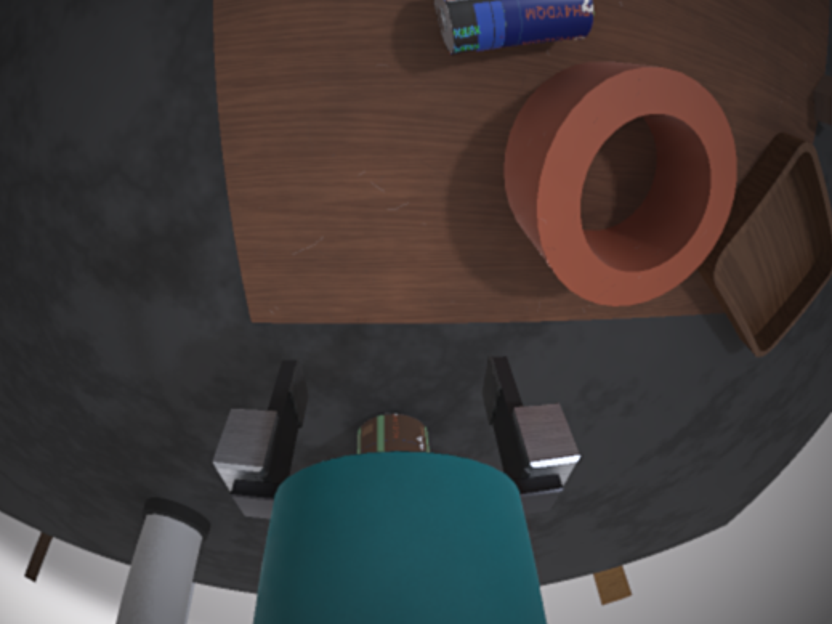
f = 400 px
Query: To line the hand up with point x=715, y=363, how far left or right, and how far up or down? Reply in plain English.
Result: Pointing the fingers straight at point x=715, y=363 calls for a shift of 29.8cm right and 10.3cm down.
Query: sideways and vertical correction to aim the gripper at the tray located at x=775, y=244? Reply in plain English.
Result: To face the tray located at x=775, y=244 head-on, the hand should translate 30.2cm right and 2.2cm up.
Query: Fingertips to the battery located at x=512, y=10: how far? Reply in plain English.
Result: Measured at the fingertips, my distance to the battery located at x=512, y=10 is 14.8cm.
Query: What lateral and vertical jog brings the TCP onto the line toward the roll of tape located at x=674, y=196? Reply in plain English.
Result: The gripper is lined up with the roll of tape located at x=674, y=196 once it moves 15.1cm right and 5.5cm up.
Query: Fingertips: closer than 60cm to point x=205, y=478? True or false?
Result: true
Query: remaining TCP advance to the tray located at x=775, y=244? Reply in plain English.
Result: The axial distance from the jaws to the tray located at x=775, y=244 is 8.8cm.
